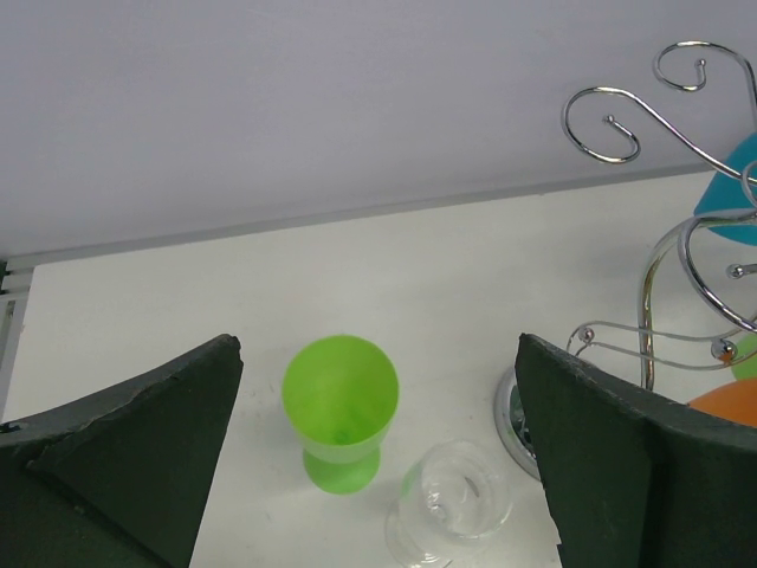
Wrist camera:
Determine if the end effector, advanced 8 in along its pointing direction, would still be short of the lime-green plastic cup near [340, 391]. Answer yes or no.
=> no
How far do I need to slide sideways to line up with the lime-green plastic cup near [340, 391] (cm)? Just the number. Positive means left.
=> 3.4
